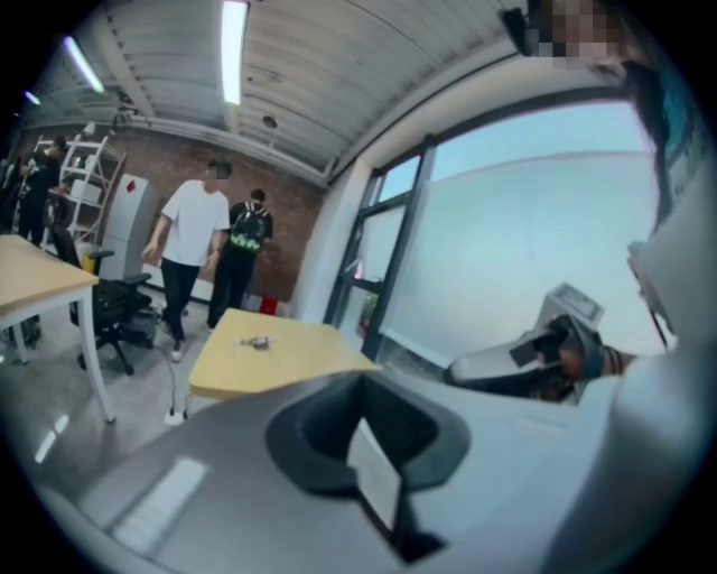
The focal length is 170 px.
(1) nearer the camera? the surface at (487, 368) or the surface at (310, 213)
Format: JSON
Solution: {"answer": "surface at (487, 368)"}
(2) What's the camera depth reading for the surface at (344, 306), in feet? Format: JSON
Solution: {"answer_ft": 7.2}
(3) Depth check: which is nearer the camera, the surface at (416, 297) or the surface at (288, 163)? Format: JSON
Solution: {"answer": "surface at (416, 297)"}
